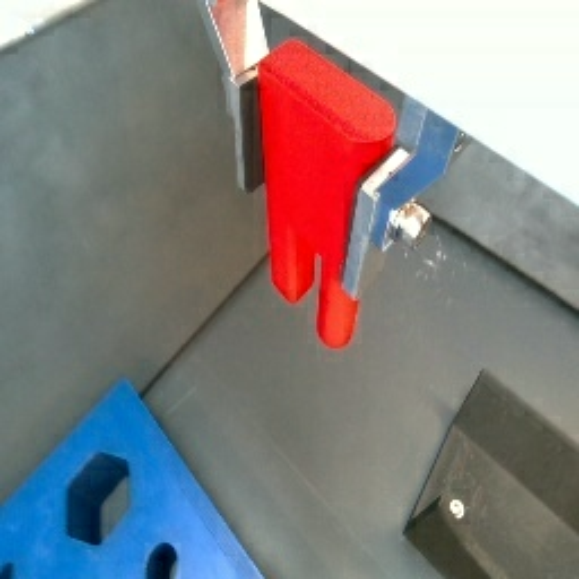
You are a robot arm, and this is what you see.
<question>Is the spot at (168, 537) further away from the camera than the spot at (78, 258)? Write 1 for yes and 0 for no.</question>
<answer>0</answer>
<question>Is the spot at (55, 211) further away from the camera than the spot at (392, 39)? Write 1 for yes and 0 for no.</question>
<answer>1</answer>
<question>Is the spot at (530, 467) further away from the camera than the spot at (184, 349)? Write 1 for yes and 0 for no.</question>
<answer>0</answer>
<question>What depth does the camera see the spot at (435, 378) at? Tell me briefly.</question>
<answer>Somewhere near 30.6 centimeters.</answer>
